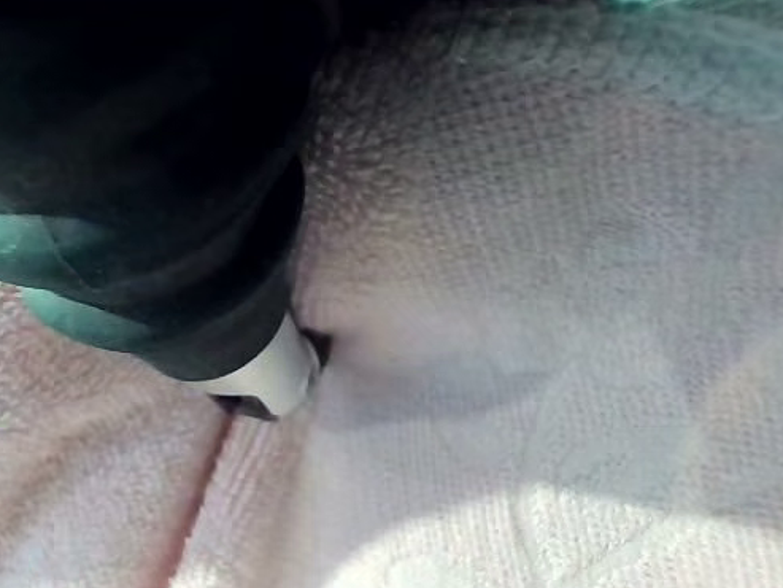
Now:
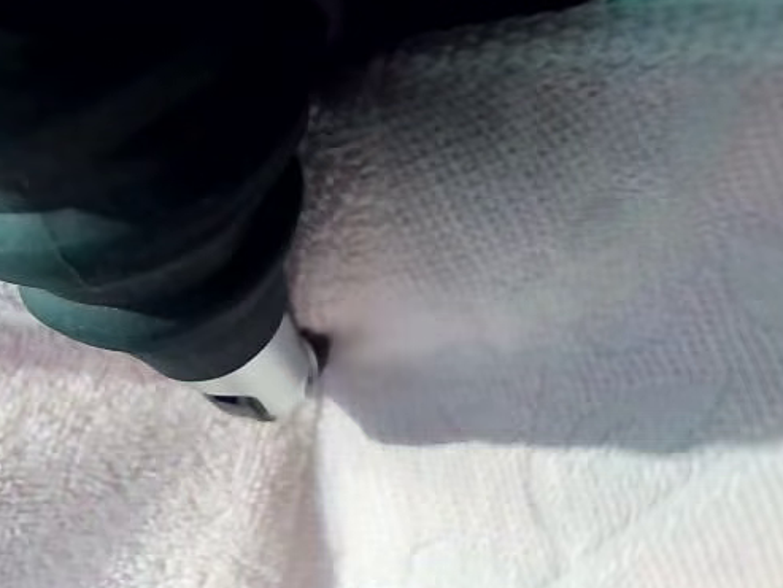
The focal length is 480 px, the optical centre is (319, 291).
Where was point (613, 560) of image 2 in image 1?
moved
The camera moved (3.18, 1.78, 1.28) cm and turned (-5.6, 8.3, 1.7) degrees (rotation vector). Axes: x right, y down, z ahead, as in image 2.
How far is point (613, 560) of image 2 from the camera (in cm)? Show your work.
Same point in image 1: it moved, so can't triangulate
Estimated depth: about 10.1 cm
